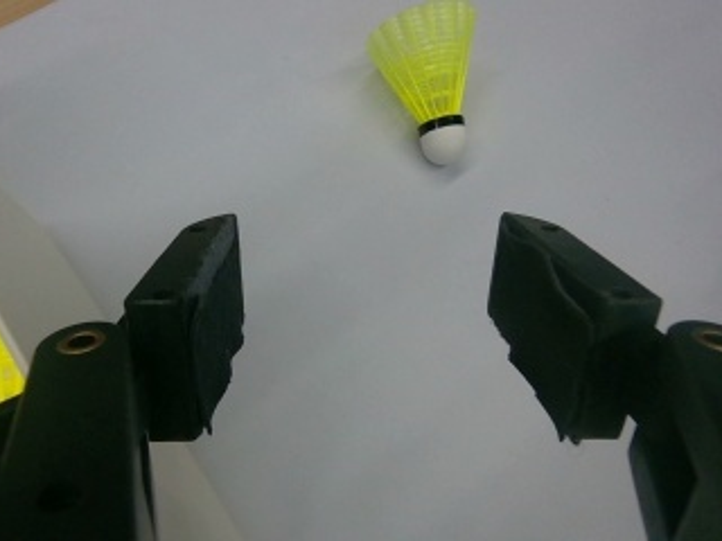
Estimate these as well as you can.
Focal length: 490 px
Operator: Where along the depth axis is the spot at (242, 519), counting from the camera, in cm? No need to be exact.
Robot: 22 cm.
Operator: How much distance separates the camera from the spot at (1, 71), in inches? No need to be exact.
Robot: 11 in.
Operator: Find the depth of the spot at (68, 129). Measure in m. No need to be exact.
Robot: 0.28 m.
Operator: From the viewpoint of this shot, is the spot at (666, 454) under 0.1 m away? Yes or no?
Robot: Yes.
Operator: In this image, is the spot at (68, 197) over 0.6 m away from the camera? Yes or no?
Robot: No.
